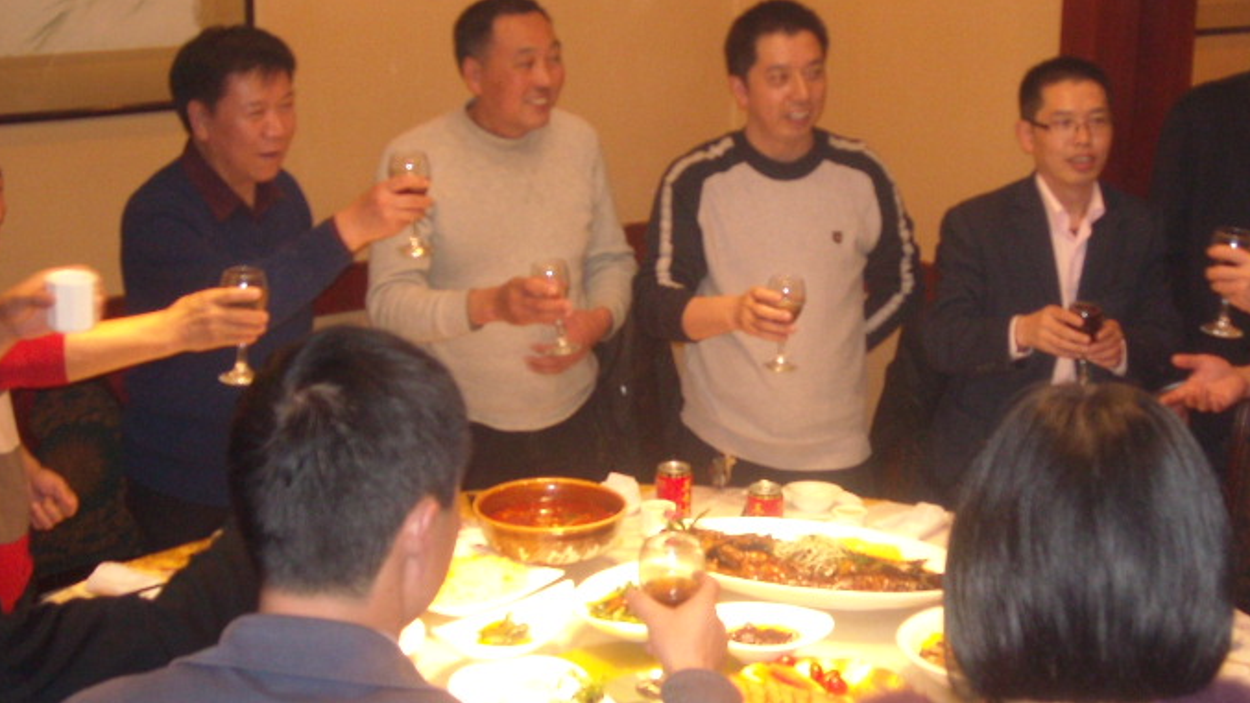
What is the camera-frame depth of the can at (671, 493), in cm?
351.8
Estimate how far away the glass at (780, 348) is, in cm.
327.0
